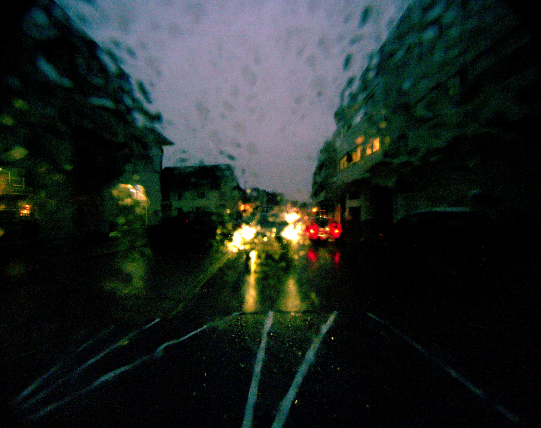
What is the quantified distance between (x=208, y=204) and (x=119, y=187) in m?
18.5

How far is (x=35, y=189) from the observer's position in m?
6.94

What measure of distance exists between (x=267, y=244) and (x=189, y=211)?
26.8 m

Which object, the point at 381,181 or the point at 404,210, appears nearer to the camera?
the point at 404,210

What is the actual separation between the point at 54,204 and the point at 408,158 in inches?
600

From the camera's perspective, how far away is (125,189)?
11.2 metres

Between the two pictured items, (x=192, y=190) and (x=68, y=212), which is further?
(x=192, y=190)

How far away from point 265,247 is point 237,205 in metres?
34.1

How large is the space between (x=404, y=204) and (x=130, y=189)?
16135mm

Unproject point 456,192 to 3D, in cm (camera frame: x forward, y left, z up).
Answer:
(760, -741, 95)

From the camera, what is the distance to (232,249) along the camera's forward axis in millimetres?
9177

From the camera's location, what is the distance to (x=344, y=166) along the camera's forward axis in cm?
1711

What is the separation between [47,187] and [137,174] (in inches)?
208

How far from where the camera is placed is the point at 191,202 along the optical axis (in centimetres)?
2963

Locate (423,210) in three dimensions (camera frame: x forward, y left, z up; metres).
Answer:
(9.37, -7.49, 0.26)

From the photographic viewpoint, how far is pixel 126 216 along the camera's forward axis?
1261 cm

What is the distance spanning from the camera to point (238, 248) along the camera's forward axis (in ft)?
31.4

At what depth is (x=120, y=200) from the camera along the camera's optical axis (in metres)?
11.1

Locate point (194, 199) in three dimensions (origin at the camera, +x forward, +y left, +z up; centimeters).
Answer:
(2944, 1188, 253)

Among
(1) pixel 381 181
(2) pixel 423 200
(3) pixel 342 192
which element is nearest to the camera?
(2) pixel 423 200

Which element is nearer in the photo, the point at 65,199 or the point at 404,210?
the point at 65,199

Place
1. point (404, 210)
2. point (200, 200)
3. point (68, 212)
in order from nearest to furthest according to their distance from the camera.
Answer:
point (68, 212) < point (404, 210) < point (200, 200)

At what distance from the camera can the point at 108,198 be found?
9.97 m
